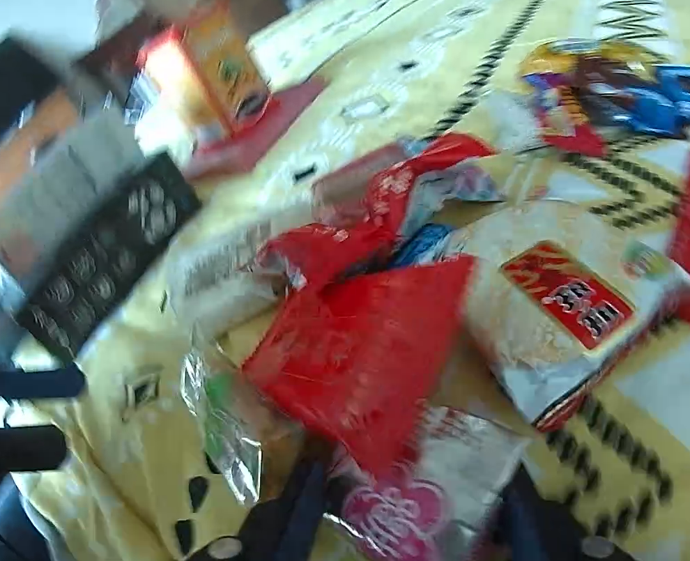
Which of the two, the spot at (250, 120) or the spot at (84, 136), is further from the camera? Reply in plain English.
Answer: It's the spot at (250, 120).
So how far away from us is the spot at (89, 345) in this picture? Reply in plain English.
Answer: 291 mm.
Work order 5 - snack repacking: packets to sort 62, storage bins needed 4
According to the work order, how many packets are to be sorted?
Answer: The work order lists 62 packets to sort.
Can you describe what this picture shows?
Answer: A pile of wrapped snack packets lies on a yellow patterned cloth in front of a gripper, with more colourful packets and some boxes further back.
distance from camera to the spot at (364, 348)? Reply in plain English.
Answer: Approximately 127 mm.
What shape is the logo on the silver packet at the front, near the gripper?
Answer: The logo is a pink flower-like shape with rounded lobes.
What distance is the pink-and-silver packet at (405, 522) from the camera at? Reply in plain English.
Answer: Somewhere near 95 mm.
